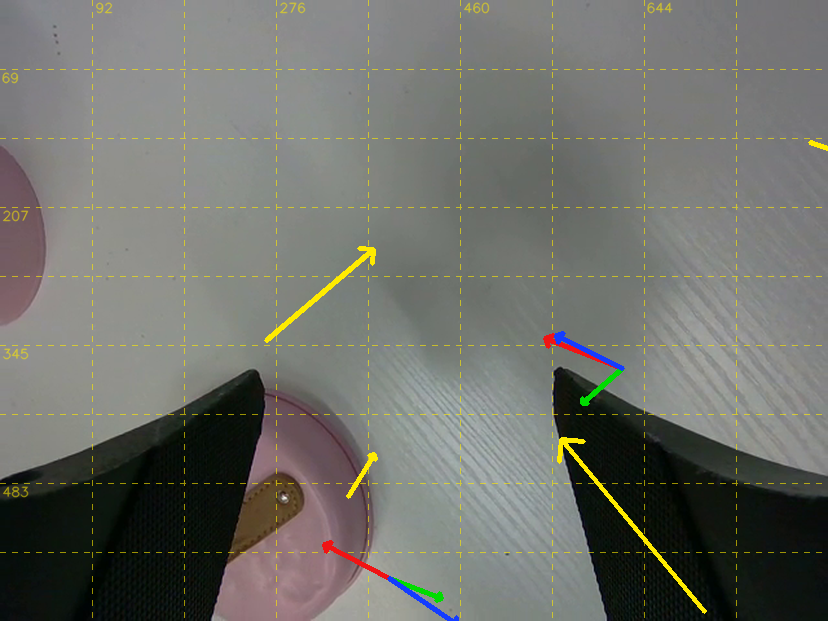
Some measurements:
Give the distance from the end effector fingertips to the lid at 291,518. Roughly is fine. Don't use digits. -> Ninety-seven millimetres.
